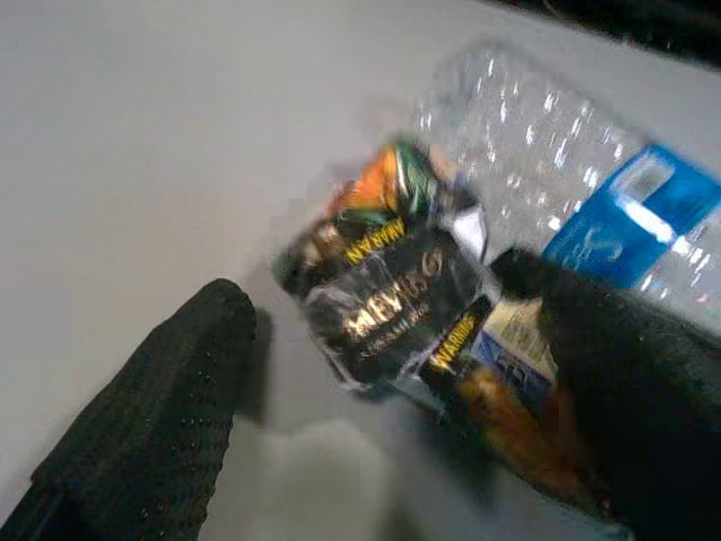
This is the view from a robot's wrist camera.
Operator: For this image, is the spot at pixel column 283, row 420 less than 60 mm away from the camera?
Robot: Nope
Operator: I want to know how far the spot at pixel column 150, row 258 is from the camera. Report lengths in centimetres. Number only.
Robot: 11.2
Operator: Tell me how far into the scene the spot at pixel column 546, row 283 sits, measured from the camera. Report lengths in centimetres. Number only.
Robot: 9.7
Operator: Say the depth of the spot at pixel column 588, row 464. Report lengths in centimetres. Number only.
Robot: 8.1
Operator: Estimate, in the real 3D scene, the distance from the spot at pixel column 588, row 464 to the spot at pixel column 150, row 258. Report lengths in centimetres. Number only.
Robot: 10.3
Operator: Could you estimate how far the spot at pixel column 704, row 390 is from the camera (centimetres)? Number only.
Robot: 6.0
